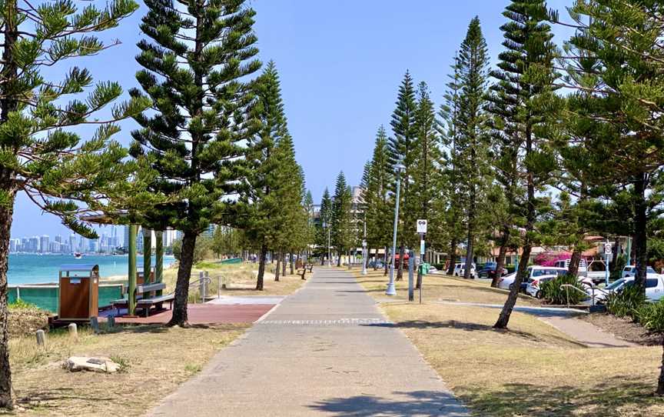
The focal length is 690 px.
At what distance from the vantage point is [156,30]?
632 inches

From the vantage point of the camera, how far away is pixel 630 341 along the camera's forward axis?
53.2ft

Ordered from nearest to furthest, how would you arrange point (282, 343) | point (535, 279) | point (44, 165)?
point (44, 165) → point (282, 343) → point (535, 279)

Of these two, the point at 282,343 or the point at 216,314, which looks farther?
the point at 216,314

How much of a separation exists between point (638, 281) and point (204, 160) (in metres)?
14.1

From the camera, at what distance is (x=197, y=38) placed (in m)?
16.4

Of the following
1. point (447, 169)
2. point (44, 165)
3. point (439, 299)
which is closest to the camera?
point (44, 165)

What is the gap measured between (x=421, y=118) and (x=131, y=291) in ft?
88.5

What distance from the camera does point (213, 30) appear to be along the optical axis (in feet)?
53.3

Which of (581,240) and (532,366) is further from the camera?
(581,240)

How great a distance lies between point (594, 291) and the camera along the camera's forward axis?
82.7 feet

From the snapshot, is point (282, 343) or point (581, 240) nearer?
point (282, 343)

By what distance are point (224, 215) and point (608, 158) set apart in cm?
1043

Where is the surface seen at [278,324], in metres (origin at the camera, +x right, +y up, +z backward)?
(-1.31, -2.84, -17.03)

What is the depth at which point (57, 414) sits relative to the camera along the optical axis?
7.11 meters

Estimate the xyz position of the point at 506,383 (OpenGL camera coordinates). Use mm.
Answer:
(2269, -2279, -9031)

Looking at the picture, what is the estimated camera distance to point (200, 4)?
53.1ft

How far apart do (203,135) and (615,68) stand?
1083 centimetres

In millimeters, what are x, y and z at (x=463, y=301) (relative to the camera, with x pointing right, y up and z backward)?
(5007, -3568, -26469)

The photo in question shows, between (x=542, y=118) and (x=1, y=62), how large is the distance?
12.6 metres

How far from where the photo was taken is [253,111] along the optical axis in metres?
17.0

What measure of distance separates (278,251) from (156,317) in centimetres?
2334

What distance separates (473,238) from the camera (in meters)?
52.8
